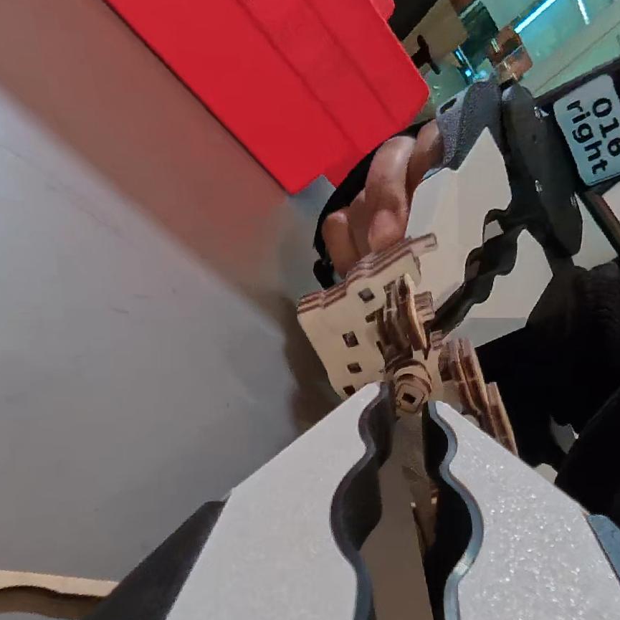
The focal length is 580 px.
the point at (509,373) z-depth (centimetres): 39.4
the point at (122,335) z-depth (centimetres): 19.8
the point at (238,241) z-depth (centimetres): 30.3
